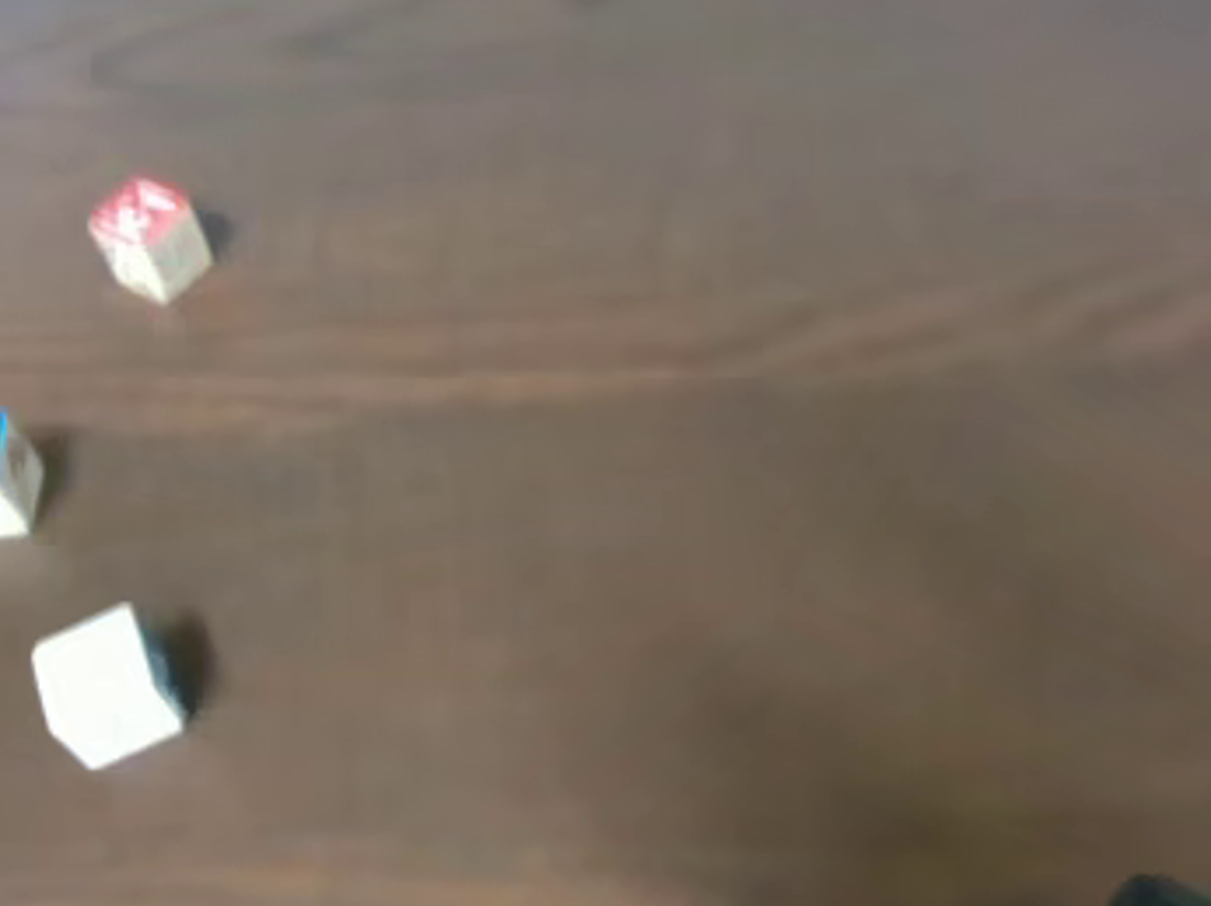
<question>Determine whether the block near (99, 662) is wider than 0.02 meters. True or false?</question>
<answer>True.</answer>
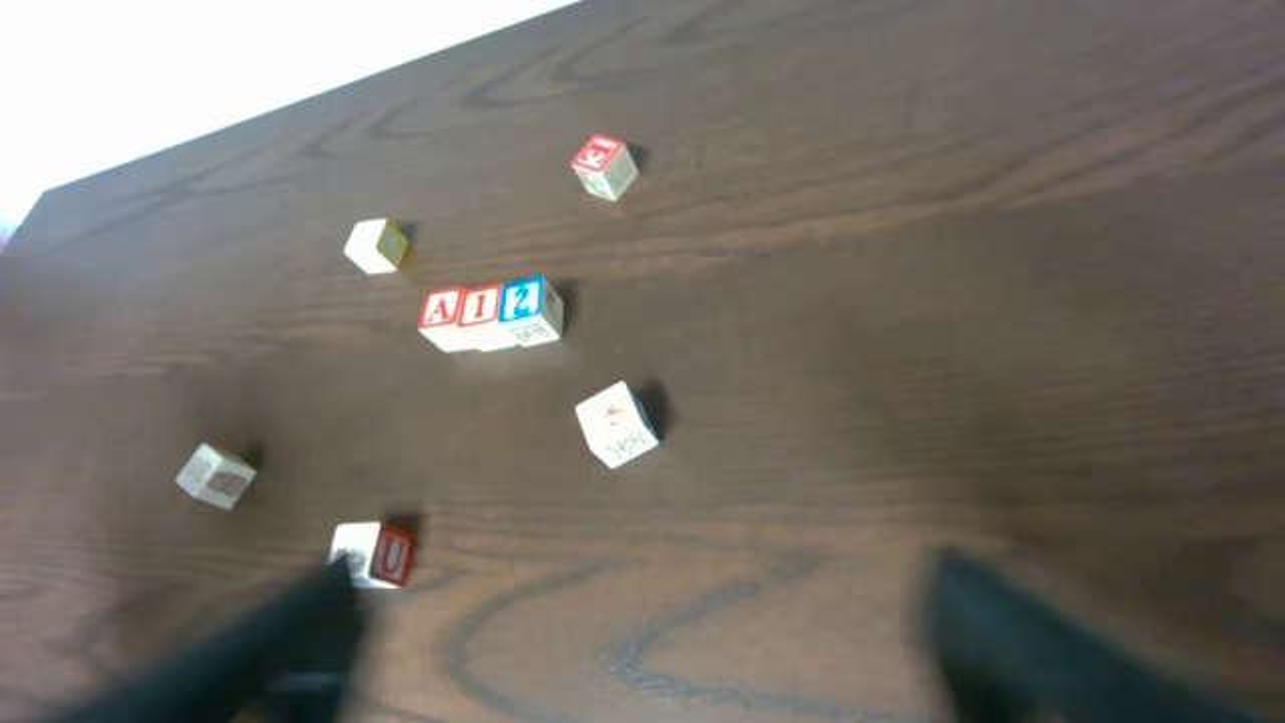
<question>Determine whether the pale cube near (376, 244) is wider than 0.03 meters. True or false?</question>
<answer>True.</answer>
